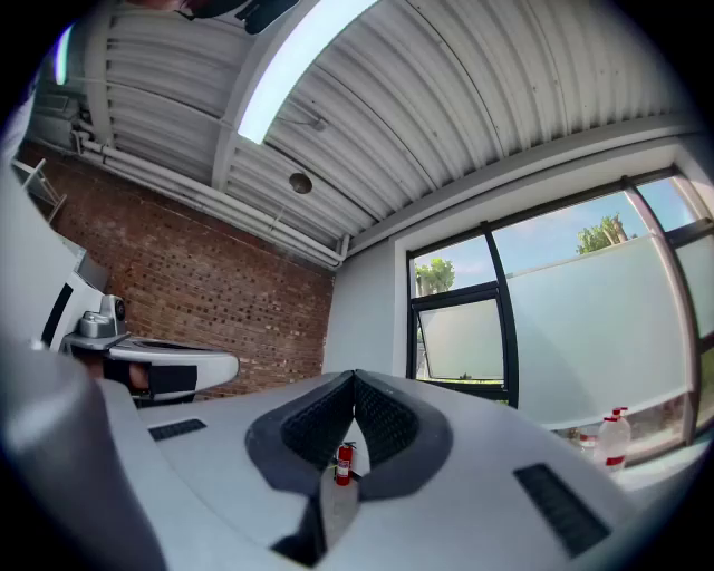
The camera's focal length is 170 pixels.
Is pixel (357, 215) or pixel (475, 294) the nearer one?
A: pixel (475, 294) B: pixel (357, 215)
A

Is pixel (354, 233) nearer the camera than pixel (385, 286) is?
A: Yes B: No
B

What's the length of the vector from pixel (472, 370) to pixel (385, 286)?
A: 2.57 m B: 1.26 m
B

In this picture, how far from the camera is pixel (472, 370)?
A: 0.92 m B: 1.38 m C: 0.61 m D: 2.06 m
B

